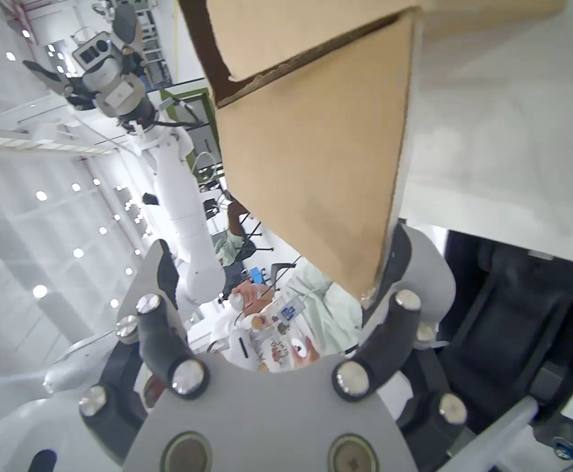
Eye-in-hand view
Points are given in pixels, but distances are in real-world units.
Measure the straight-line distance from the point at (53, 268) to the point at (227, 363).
239.6 inches.

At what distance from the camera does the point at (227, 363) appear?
2.4 inches.

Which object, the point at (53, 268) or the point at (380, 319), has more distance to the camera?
The point at (53, 268).

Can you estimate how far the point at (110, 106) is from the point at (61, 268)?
231.2 inches.

